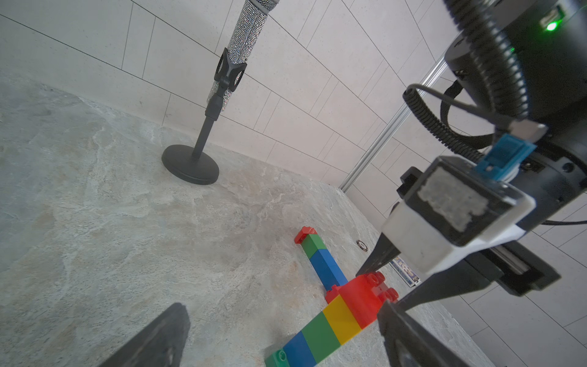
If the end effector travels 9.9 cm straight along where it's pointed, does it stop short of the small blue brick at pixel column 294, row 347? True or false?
false
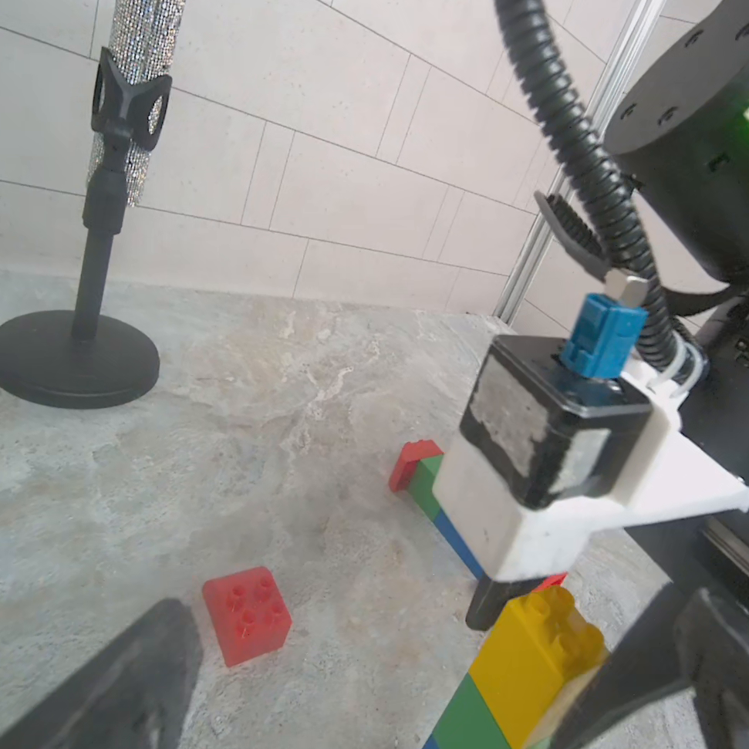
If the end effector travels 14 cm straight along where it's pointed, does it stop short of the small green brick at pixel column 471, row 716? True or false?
false
